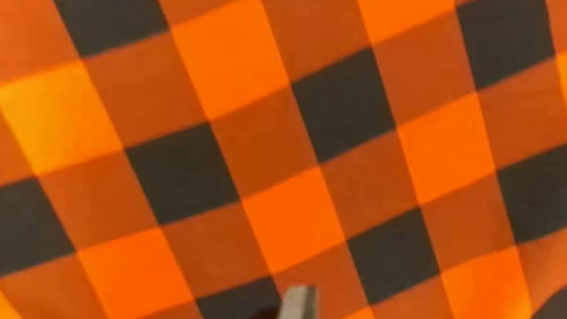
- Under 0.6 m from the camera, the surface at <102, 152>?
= yes
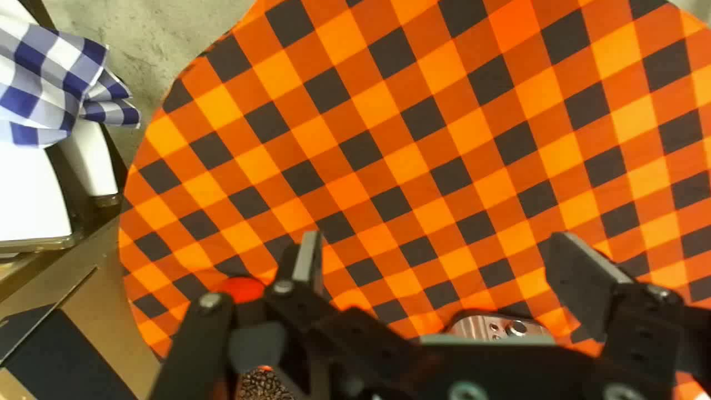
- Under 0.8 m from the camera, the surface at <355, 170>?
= yes
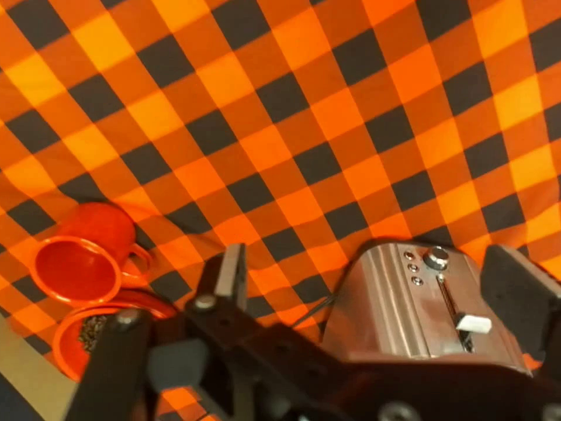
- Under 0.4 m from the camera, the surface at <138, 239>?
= no
